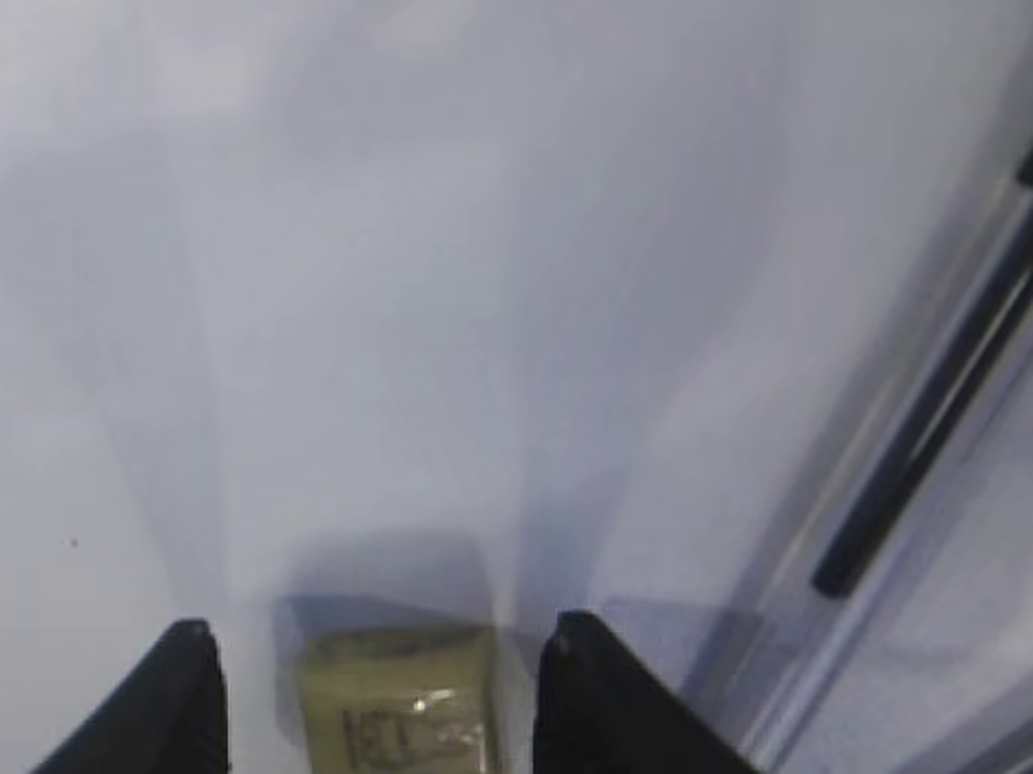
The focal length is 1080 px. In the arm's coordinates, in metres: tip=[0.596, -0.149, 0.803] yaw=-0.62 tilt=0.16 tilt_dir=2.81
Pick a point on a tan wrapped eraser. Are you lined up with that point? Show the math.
Tan wrapped eraser: pixel (410, 766)
Where the gripper would land: (377, 623)
Offset right in the picture: about 0.004 m
Offset up in the picture: about -0.013 m
Picture right, in the arm's axes = (cos(yaw), sin(yaw)) = (cos(-0.62), sin(-0.62)) = (0.814, -0.581)
Picture up, in the arm's axes = (-sin(yaw), cos(yaw)) = (0.581, 0.814)
Move = offset right * picture right + offset up * picture up = 0.004 * (0.814, -0.581) + (-0.013) * (0.581, 0.814) = (-0.004, -0.013) m
New position = tip + move = (0.596, -0.149) + (-0.004, -0.013) = (0.592, -0.162) m
Distance to move = sqrt((-0.004)^2 + (-0.013)^2) = 0.014 m
Lined up (within 0.02 m)? 0.014 < 0.02, so yes
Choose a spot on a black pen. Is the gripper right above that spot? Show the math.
Black pen: pixel (943, 405)
Where the gripper would land: (377, 623)
Offset right in the picture: about 0.057 m
Offset up in the picture: about 0.029 m
Picture right, in the arm's axes = (cos(yaw), sin(yaw)) = (cos(-0.62), sin(-0.62)) = (0.814, -0.581)
Picture up, in the arm's axes = (-sin(yaw), cos(yaw)) = (0.581, 0.814)
Move = offset right * picture right + offset up * picture up = 0.057 * (0.814, -0.581) + 0.029 * (0.581, 0.814) = (0.063, -0.010) m
New position = tip + move = (0.596, -0.149) + (0.063, -0.010) = (0.659, -0.159) m
Distance to move = sqrt(0.063^2 + (-0.010)^2) = 0.064 m
Lined up (within 0.02 m)? 0.064 >= 0.02, so no
